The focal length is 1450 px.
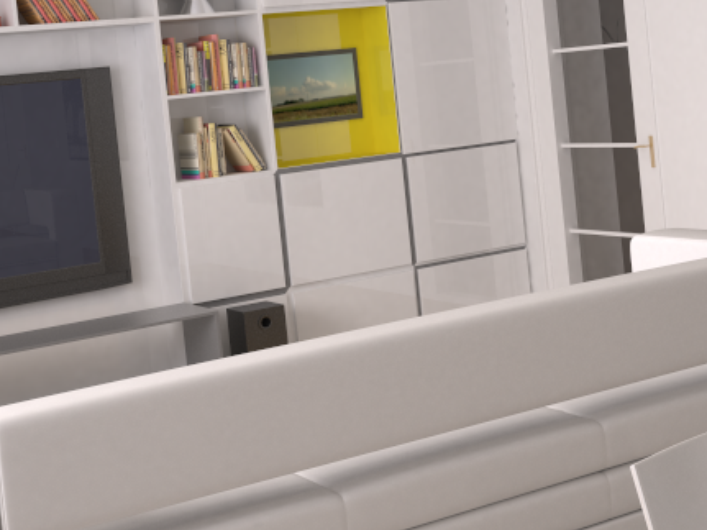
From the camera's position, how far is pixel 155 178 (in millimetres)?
7402

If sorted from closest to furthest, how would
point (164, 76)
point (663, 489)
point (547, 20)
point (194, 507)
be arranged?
1. point (663, 489)
2. point (194, 507)
3. point (164, 76)
4. point (547, 20)

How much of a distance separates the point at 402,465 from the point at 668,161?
3.84 meters

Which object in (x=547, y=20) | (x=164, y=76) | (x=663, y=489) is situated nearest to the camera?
(x=663, y=489)

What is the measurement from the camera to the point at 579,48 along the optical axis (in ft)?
24.7

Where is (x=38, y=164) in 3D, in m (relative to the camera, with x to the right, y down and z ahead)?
(-1.49, -0.49, 7.12)

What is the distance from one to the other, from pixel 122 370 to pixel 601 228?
2.75 m

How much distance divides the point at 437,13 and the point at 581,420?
441 cm

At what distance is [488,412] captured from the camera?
358 cm

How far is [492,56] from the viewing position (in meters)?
8.01

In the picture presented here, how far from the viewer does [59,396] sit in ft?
10.5

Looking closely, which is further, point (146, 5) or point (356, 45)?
point (356, 45)

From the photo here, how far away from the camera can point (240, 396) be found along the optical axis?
3.27 m

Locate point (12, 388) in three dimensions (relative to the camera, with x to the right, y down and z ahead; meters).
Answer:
(-1.60, 0.57, 7.23)

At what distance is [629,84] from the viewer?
8.76 m

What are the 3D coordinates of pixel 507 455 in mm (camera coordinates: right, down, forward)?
(380, 465, 3621)

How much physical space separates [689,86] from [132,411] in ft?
14.1

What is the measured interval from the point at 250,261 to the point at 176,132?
0.77m

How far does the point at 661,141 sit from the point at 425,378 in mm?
3870

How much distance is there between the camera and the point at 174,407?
3203 mm

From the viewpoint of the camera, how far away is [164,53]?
23.7ft

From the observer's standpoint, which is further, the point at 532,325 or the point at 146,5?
the point at 146,5
